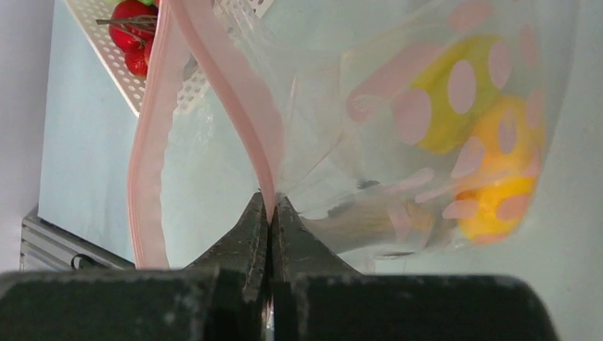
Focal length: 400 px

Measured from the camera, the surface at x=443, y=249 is 37.0 cm away.
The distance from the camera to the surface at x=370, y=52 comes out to 39.0 cm.
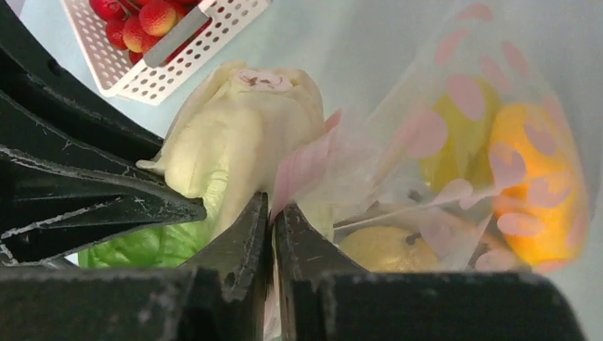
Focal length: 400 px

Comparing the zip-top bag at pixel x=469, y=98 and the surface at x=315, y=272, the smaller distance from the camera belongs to the surface at x=315, y=272.
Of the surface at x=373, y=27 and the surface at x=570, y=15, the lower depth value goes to the surface at x=570, y=15.
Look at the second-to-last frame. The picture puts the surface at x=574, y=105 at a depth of 32.4 cm.
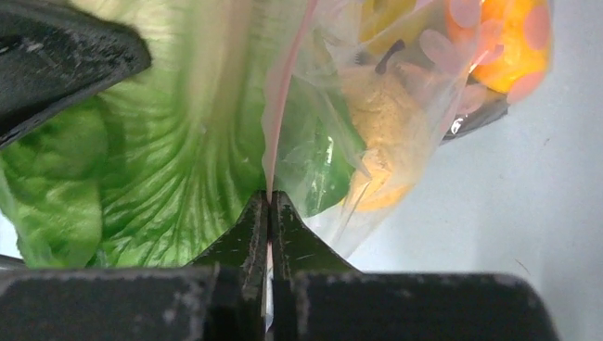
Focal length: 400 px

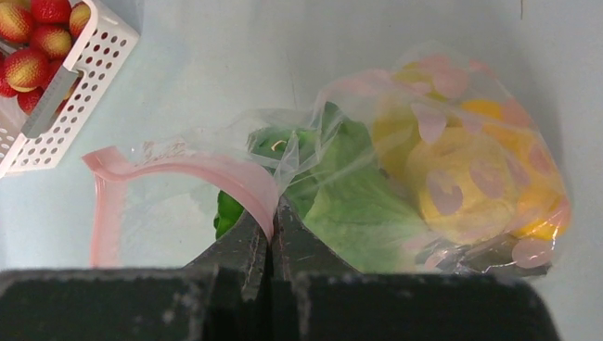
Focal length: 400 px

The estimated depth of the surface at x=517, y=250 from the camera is 30.8 cm.
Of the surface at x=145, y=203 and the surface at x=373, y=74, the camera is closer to the surface at x=373, y=74.
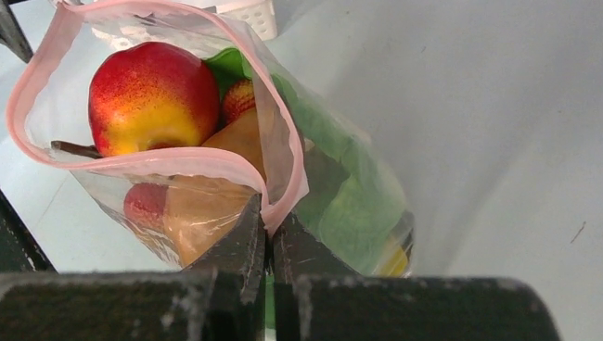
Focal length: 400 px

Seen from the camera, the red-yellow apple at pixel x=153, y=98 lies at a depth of 18.7 cm.
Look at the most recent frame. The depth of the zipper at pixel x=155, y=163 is 15.8 cm.
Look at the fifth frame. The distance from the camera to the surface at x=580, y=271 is 37.0 cm.
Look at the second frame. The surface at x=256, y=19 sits 45.3 cm from the camera.
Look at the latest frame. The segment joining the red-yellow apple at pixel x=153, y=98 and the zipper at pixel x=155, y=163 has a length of 4.4 cm.
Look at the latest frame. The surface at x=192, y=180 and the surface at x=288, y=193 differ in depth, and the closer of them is the surface at x=288, y=193.
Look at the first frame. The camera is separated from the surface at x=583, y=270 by 32.7 cm.
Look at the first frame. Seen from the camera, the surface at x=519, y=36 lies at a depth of 33.0 cm.
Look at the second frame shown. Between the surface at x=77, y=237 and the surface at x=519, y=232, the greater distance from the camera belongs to the surface at x=519, y=232.
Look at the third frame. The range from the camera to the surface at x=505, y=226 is 30.9 cm.
